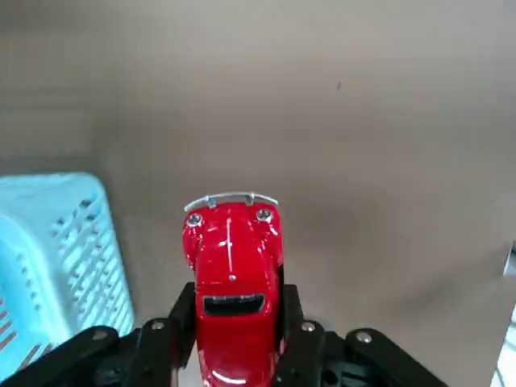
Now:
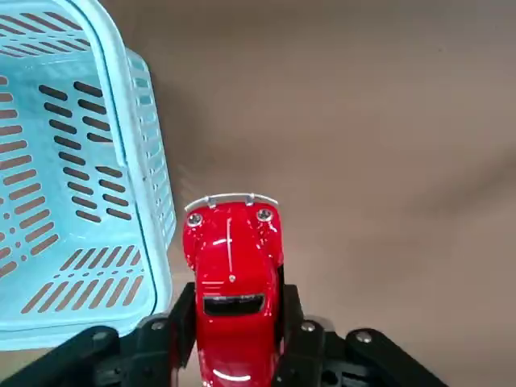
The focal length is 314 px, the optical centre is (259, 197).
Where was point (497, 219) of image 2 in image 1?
[439, 322]
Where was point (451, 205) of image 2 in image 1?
[396, 309]
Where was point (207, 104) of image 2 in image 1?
[163, 217]
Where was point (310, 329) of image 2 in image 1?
on the gripper
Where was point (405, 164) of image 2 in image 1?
[352, 273]
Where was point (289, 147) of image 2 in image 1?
hidden
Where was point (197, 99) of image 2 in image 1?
[154, 212]
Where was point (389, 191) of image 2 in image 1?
[338, 296]
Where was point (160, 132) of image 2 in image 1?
[117, 241]
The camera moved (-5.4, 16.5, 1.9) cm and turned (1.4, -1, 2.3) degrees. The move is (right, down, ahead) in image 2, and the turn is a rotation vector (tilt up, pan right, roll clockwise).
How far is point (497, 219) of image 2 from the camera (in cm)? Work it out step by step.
Same point in image 1: (439, 322)
Lens distortion: small
With the camera's turn undone = (439, 322) rotated by (-1.4, 1, -2.3) degrees = (453, 325)
Disparity in y = 325 − 219 = 106 px
Pixels from centre = 325 − 197 = 128 px
Depth = (focal length × move down − pixels from centre × move ahead) ÷ disparity = (314 × 16.5 − 128 × 1.9) ÷ 106 = (5181 − 243.2) ÷ 106 = 4937.8 ÷ 106 = 46.6 cm
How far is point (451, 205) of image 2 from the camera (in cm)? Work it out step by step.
Same point in image 1: (396, 309)
Lens distortion: small
With the camera's turn undone = (396, 309) rotated by (-1.4, 1, -2.3) degrees = (408, 313)
Disparity in y = 313 − 205 = 108 px
Pixels from centre = 313 − 197 = 116 px
Depth = (focal length × move down − pixels from centre × move ahead) ÷ disparity = (314 × 16.5 − 116 × 1.9) ÷ 108 = (5181 − 220.4) ÷ 108 = 4960.6 ÷ 108 = 45.9 cm
